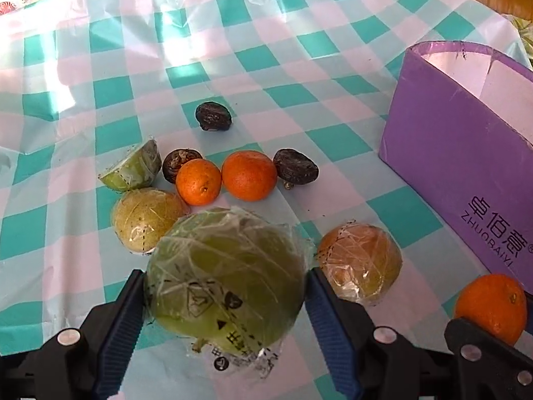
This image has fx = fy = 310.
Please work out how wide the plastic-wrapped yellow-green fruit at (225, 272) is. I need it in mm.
53mm

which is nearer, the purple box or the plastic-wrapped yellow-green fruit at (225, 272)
the plastic-wrapped yellow-green fruit

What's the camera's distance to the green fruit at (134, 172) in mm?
246mm

